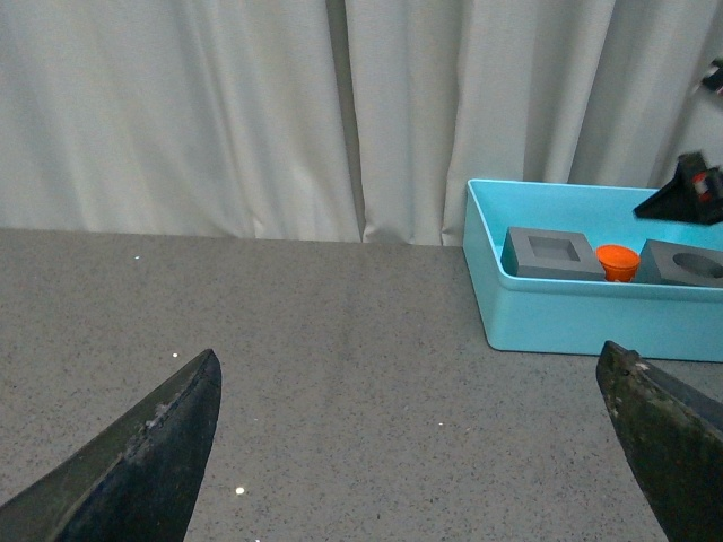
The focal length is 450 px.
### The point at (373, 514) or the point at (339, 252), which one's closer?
the point at (373, 514)

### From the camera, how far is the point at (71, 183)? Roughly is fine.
64 centimeters

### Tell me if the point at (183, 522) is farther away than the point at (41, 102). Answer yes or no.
no

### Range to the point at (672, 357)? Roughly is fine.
49 centimeters

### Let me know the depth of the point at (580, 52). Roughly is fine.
53 centimeters

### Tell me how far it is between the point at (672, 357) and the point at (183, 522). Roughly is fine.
55 centimeters

